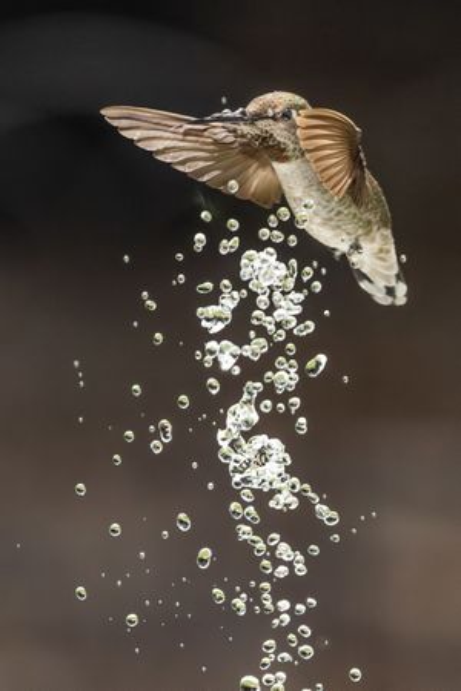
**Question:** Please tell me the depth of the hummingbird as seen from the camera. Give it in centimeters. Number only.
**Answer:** 47.4

